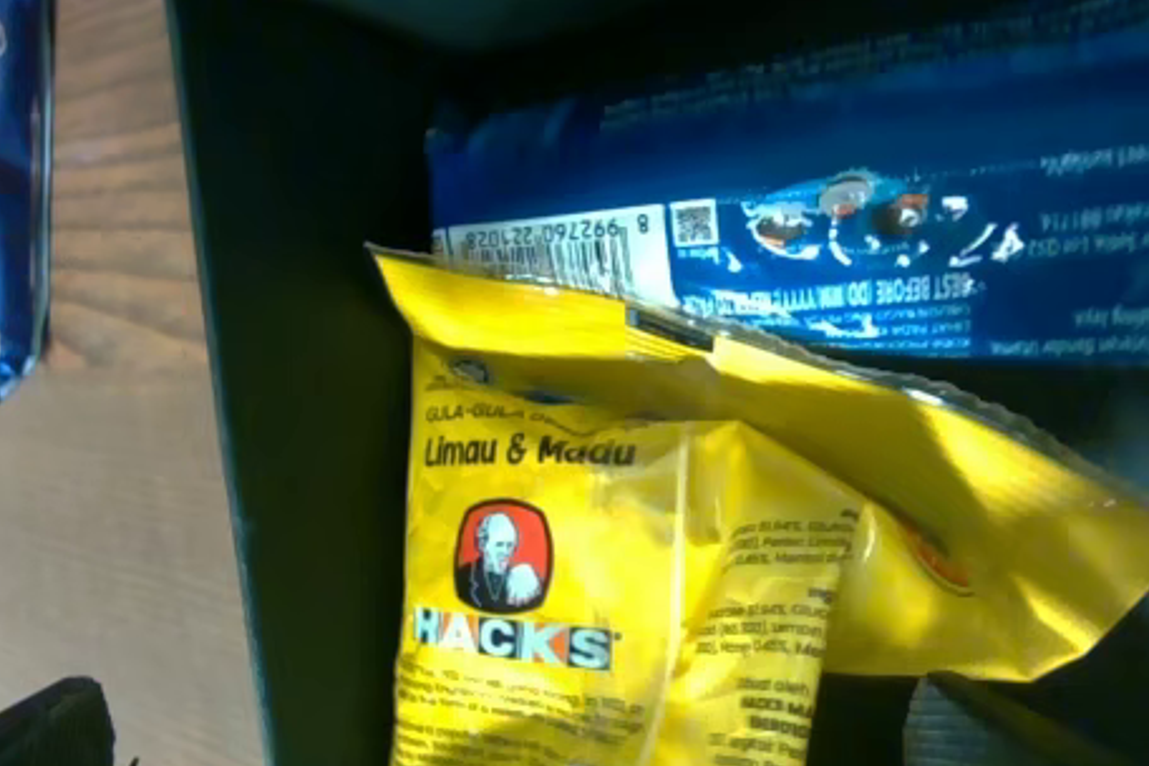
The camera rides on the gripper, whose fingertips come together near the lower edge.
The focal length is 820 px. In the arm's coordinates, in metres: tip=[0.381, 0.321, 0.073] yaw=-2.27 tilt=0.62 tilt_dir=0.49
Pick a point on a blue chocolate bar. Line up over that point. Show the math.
Blue chocolate bar: at (1004, 185)
Spot straight below the gripper: (583, 668)
Offset right in the picture: about 0.040 m
Offset up in the picture: about 0.064 m
Picture right, in the arm's axes = (cos(yaw), sin(yaw)) = (cos(-2.27), sin(-2.27)) = (-0.644, -0.765)
Picture up, in the arm's axes = (-sin(yaw), cos(yaw)) = (0.765, -0.644)
Move = offset right * picture right + offset up * picture up = 0.040 * (-0.644, -0.765) + 0.064 * (0.765, -0.644) = (0.023, -0.072) m
New position = tip + move = (0.381, 0.321) + (0.023, -0.072) = (0.404, 0.249) m
Length of the move = sqrt(0.023^2 + (-0.072)^2) = 0.076 m
Already lined up (within 0.02 m)? 0.076 >= 0.02, so no
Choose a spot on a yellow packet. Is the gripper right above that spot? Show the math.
Yellow packet: at (668, 560)
Spot straight below the gripper: (583, 668)
Offset right in the picture: about 0.009 m
Offset up in the picture: about 0.016 m
Picture right, in the arm's axes = (cos(yaw), sin(yaw)) = (cos(-2.27), sin(-2.27)) = (-0.644, -0.765)
Picture up, in the arm's axes = (-sin(yaw), cos(yaw)) = (0.765, -0.644)
Move = offset right * picture right + offset up * picture up = 0.009 * (-0.644, -0.765) + 0.016 * (0.765, -0.644) = (0.006, -0.017) m
New position = tip + move = (0.381, 0.321) + (0.006, -0.017) = (0.387, 0.304) m
Length of the move = sqrt(0.006^2 + (-0.017)^2) = 0.018 m
Lined up (within 0.02 m)? 0.018 < 0.02, so yes
